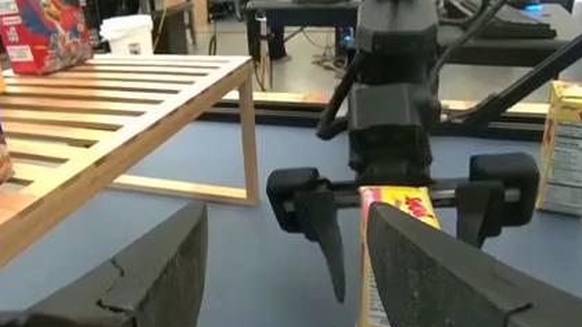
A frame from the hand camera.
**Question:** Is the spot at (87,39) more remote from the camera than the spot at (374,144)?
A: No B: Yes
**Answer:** B

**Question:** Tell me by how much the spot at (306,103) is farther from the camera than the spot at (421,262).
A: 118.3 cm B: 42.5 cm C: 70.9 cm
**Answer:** C

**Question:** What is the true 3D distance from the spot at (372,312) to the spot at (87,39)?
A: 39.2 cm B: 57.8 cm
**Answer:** A

